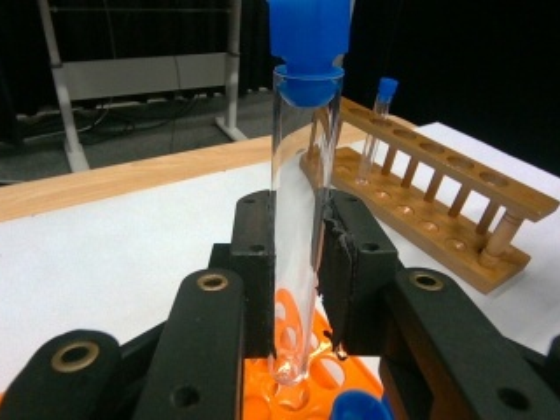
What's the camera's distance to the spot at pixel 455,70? In camera coordinates, the spot at pixel 455,70 has a depth of 116.7cm.
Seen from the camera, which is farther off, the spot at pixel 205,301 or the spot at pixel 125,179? Between the spot at pixel 205,301 and the spot at pixel 125,179, the one lying at greater depth is the spot at pixel 125,179.
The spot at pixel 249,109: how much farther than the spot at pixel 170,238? The range offset of the spot at pixel 249,109 beyond the spot at pixel 170,238 is 196.6cm.
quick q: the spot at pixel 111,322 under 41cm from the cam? yes
